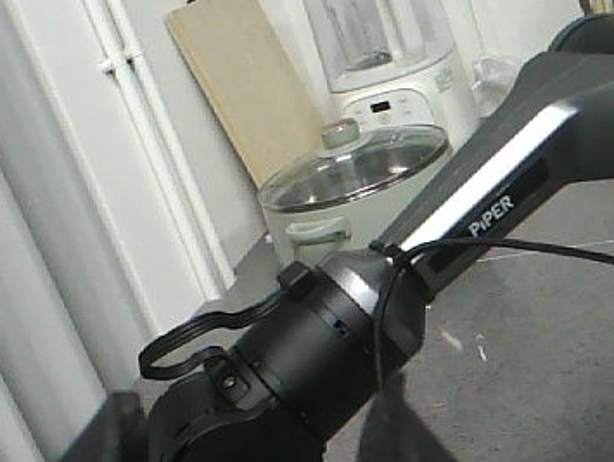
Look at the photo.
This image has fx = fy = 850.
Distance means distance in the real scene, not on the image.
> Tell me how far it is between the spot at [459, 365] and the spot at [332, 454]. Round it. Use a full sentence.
The vector from the spot at [459, 365] to the spot at [332, 454] has a length of 15 centimeters.
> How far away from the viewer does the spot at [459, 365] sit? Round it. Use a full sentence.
The depth of the spot at [459, 365] is 81 centimeters.
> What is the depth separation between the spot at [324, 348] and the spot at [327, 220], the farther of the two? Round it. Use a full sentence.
Relative to the camera, the spot at [327, 220] is deeper than the spot at [324, 348] by 59 centimeters.
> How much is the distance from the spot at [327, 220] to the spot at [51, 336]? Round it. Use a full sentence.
Measured point to point, the spot at [327, 220] and the spot at [51, 336] are 33 centimeters apart.
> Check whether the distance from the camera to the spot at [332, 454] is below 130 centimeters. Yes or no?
Yes
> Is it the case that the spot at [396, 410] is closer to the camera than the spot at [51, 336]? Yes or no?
Yes
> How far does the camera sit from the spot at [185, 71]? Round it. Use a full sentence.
The distance between the lens and the spot at [185, 71] is 122 centimeters.
